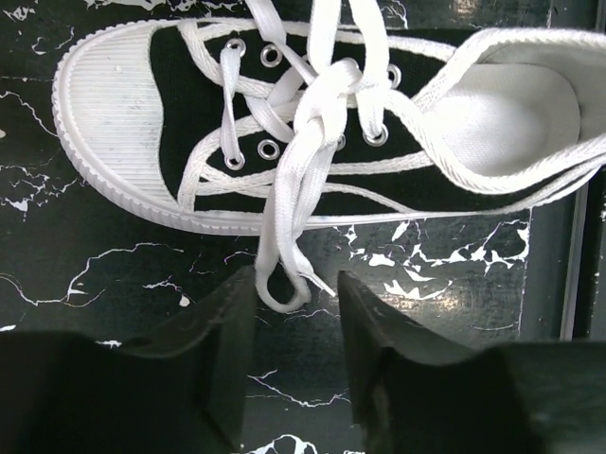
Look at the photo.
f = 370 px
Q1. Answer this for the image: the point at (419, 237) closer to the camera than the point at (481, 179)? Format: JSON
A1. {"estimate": false}

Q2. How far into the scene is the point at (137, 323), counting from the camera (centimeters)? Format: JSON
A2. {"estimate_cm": 20.1}

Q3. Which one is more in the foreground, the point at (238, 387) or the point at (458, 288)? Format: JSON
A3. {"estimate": "point at (238, 387)"}

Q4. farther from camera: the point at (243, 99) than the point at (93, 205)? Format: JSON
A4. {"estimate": false}

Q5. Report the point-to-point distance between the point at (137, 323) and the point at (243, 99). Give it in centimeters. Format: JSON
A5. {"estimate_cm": 13.5}

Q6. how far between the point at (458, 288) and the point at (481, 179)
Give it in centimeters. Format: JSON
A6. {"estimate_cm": 10.2}

